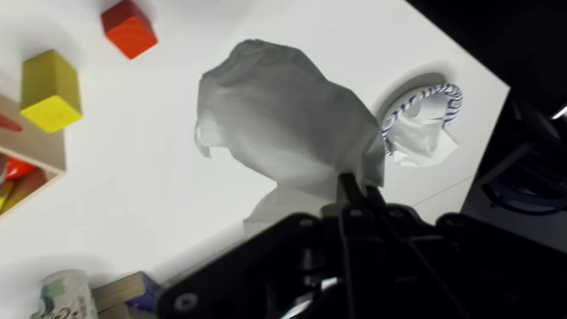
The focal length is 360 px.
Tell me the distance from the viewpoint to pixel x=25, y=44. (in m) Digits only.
0.283
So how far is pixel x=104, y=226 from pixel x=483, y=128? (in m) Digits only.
0.650
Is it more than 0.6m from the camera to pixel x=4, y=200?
no
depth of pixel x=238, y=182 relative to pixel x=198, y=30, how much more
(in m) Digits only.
0.192
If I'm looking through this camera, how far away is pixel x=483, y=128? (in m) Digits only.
0.653
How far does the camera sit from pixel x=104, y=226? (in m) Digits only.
0.484
